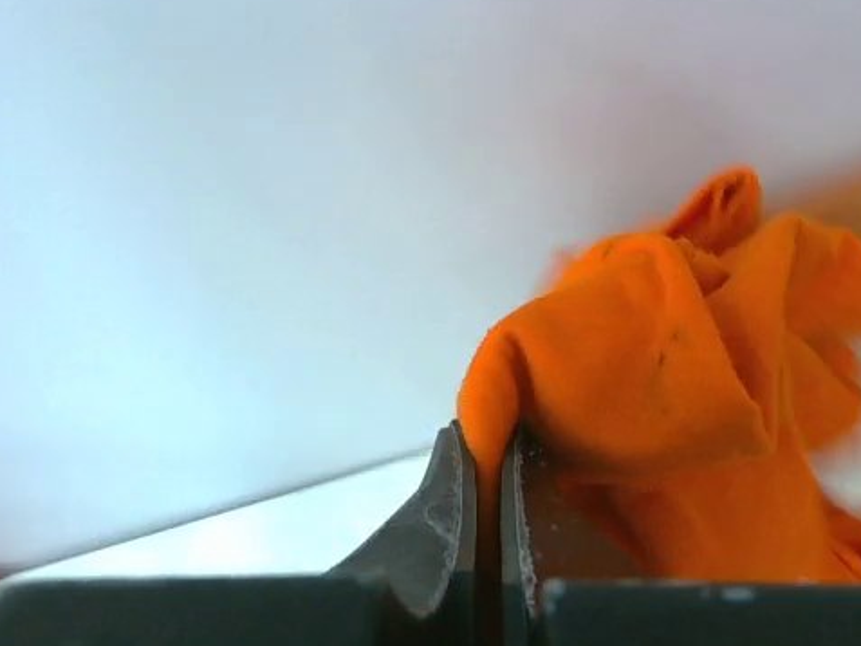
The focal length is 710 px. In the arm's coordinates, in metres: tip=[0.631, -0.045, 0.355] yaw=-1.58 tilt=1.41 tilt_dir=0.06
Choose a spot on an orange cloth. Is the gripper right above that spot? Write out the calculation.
Orange cloth: pixel (679, 370)
Spot straight below the gripper: (493, 448)
Offset right in the picture ≈ 0.040 m
Offset up in the picture ≈ 0.014 m
Picture right, in the arm's axes = (cos(yaw), sin(yaw)) = (cos(-1.58), sin(-1.58)) = (-0.009, -1.000)
Picture up, in the arm's axes = (-sin(yaw), cos(yaw)) = (1.000, -0.009)
Move = offset right · picture right + offset up · picture up = 0.040 · (-0.009, -1.000) + 0.014 · (1.000, -0.009) = (0.014, -0.040) m
Target = tip + move = (0.631, -0.045) + (0.014, -0.040) = (0.645, -0.085) m
Distance to move = √(0.014² + (-0.040)²) = 0.042 m
Lined up (within 0.02 m)? 0.042 ≥ 0.02, so no
